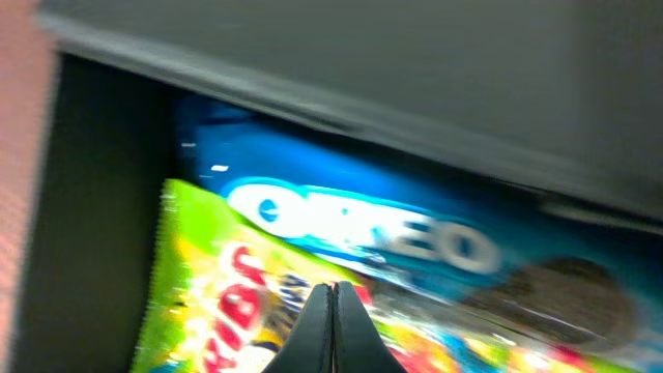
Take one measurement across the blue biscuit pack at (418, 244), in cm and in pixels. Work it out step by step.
Physical size ≈ 3.9 cm
Opposite edges: (405, 287), (443, 170)
Size in the image = √((443 - 405)² + (287 - 170)²) = 123 px
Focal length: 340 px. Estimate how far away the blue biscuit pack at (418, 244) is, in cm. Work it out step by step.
Distance = focal length × physical size / size in the image = 340 × 3.9 / 123 = 10.8 cm
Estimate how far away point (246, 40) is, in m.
0.076
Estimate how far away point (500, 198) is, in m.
0.096
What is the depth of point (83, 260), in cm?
10.8
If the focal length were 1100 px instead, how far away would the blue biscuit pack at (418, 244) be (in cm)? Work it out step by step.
Distance = focal length × physical size / size in the image = 1100 × 3.9 / 123 = 34.9 cm
